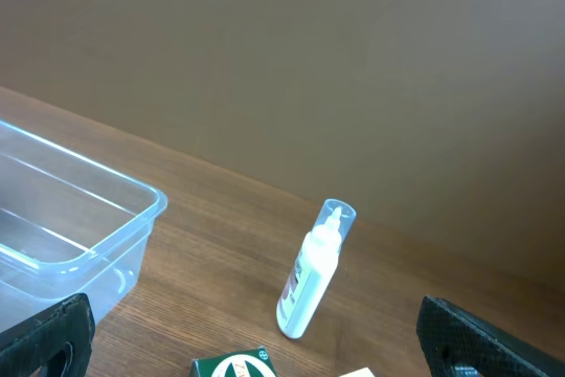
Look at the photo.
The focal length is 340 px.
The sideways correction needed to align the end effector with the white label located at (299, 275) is 1.2 in right.
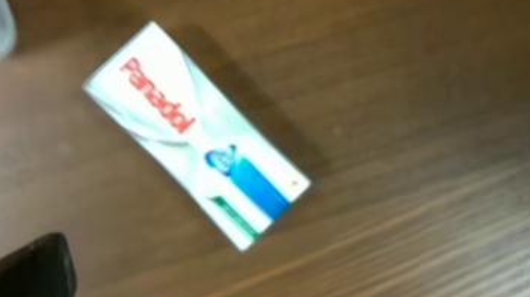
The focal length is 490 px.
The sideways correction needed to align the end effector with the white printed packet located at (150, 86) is 3.4 in left.
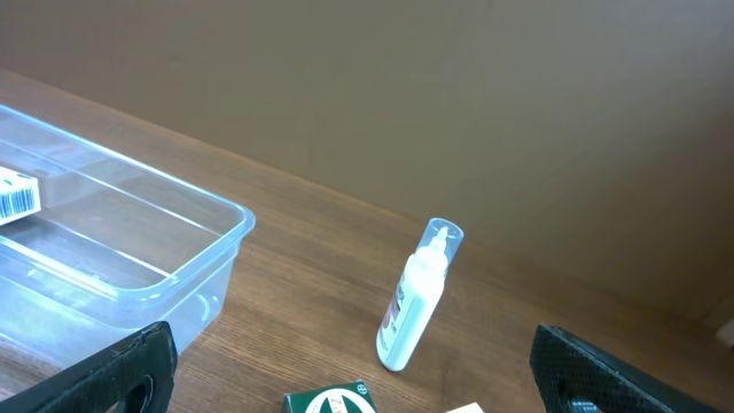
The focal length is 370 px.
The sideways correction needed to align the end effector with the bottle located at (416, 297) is 1.6 in right.
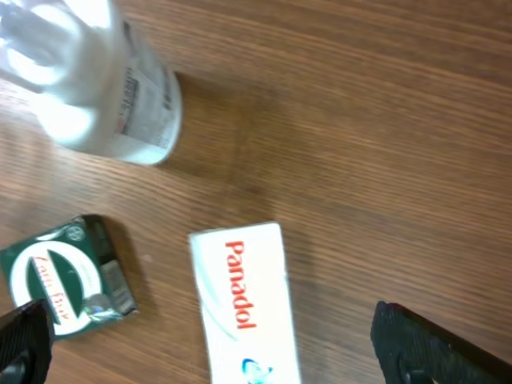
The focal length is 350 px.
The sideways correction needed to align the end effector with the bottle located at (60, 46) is 2.0 in left.
